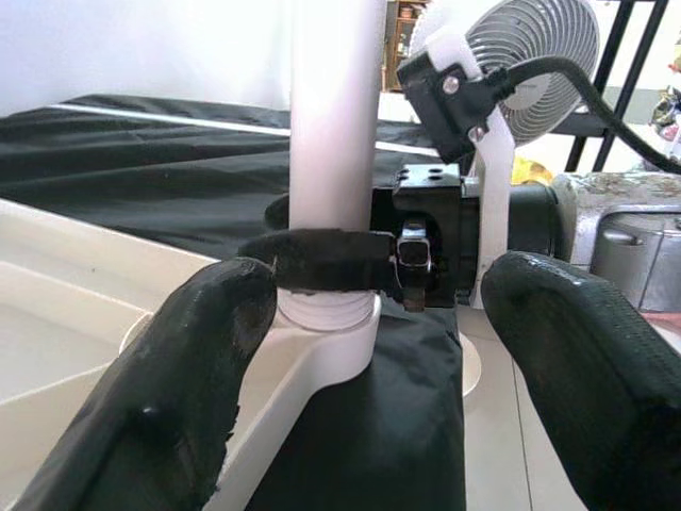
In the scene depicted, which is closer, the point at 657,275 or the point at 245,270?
the point at 245,270

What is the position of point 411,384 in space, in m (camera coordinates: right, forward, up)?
(0.034, 0.219, -0.065)

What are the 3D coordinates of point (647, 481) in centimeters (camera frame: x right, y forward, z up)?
(4.0, 5.7, -3.0)

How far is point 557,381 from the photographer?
0.238 feet

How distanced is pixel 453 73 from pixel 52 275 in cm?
25.9

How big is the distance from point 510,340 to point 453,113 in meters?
0.091

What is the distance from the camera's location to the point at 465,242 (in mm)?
166

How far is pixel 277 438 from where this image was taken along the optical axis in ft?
0.589

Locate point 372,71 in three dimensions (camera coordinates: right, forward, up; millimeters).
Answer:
(10, 159, 68)

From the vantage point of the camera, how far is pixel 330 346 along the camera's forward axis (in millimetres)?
200

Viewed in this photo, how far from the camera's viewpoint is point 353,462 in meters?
0.184

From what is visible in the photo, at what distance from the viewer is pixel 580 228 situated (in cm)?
15.4

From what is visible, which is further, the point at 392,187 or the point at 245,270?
the point at 392,187

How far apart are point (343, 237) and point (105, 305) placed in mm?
141

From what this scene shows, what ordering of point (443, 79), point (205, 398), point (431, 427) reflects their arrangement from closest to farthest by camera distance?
point (205, 398) < point (443, 79) < point (431, 427)

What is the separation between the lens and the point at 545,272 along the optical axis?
0.079m

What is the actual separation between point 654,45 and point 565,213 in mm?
882

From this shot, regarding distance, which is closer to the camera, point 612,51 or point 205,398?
point 205,398

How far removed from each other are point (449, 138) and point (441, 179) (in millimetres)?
18

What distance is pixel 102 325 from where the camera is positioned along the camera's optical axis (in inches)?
8.87

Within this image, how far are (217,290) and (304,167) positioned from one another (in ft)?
0.342

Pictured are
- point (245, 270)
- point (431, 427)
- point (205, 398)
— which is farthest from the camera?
point (431, 427)

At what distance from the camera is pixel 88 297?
22.8 cm
